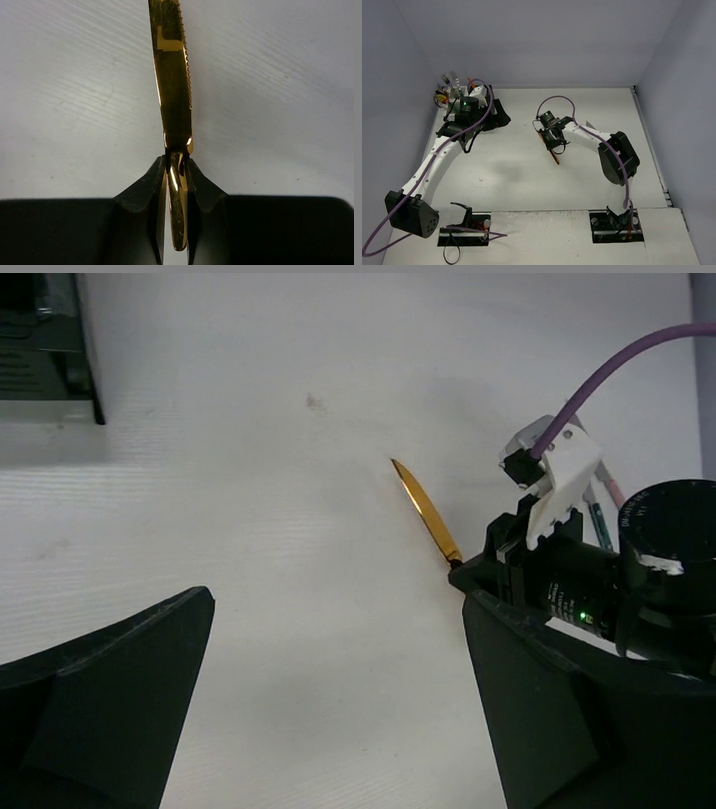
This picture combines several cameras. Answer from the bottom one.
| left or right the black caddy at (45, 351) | Left. |
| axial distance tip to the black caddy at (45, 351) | 11 centimetres. |
